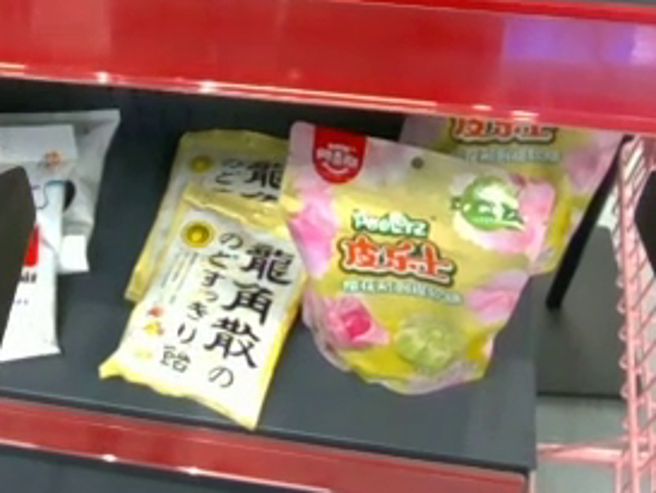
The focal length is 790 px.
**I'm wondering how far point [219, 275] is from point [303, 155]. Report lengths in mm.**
Somewhere around 168mm.

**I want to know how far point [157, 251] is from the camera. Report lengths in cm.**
About 66.7cm from the camera.

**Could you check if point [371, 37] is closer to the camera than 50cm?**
yes

